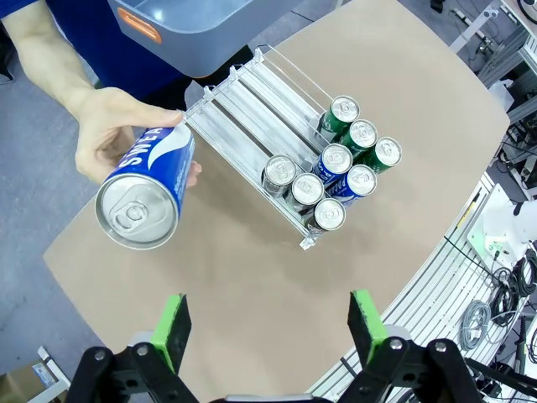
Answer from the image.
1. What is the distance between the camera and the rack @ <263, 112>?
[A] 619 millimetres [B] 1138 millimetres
A
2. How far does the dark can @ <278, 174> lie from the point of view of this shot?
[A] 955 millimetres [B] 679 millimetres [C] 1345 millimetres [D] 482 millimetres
D
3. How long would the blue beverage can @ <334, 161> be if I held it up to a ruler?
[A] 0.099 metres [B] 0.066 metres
B
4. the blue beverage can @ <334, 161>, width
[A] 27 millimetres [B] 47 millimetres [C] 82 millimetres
B
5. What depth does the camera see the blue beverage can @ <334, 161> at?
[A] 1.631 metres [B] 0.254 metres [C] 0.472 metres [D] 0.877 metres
C
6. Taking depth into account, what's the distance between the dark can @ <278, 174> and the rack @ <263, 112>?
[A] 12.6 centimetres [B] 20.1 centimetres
B
